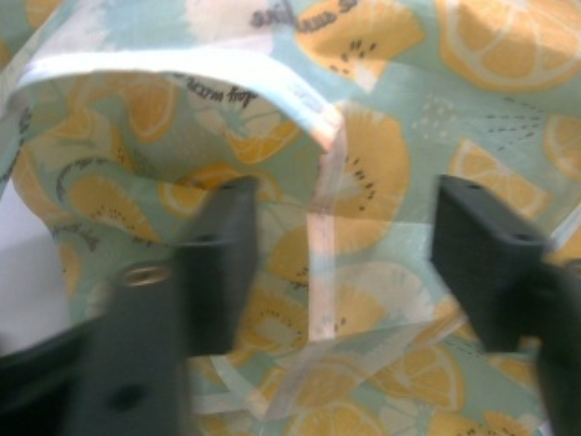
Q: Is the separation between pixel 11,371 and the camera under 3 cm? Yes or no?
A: no
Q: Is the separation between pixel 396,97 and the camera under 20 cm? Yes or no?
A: yes
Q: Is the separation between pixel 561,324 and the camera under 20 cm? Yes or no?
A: yes
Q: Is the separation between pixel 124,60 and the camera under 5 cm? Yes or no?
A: no
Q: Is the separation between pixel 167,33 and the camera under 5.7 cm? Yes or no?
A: no
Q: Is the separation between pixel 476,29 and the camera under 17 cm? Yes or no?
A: yes
